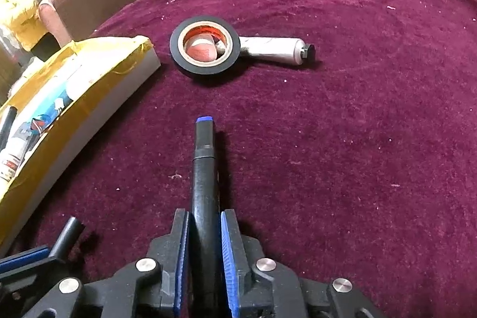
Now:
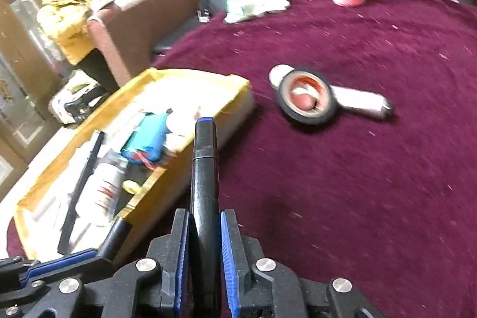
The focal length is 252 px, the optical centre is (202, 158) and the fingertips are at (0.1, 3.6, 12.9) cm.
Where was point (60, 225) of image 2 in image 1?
out of view
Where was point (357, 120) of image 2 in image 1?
[269, 68]
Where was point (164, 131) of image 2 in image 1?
[64, 99]
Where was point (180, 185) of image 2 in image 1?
[70, 152]
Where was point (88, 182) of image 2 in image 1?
out of view
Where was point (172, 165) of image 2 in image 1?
[56, 128]
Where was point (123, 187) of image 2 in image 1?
[24, 158]
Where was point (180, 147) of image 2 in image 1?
[65, 111]
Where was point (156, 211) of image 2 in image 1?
[46, 179]
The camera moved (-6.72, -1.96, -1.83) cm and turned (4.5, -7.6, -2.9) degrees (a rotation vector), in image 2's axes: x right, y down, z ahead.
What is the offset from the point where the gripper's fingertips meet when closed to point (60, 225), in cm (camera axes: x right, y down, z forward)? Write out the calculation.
In image 1: out of view, so can't triangulate
Estimated depth ≈ 25.9 cm
Right of the camera ≈ -17.0 cm
Down from the camera ≈ 8.1 cm
Offset = (right, down, depth) - fingertips = (-17.0, 8.1, 25.9) - (0.1, 3.6, 12.9) = (-17.1, 4.5, 13.0) cm
Would the fingertips close on that exact spot? no
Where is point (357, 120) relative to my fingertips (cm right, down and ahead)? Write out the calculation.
In image 1: (269, 68)
Lens distortion: too large to triangulate
Estimated depth ≈ 21.5 cm
Right of the camera ≈ 15.4 cm
Down from the camera ≈ -3.8 cm
Offset = (right, down, depth) - fingertips = (15.4, -3.8, 21.5) - (0.1, 3.6, 12.9) = (15.3, -7.4, 8.6) cm
Would the fingertips close on that exact spot? no
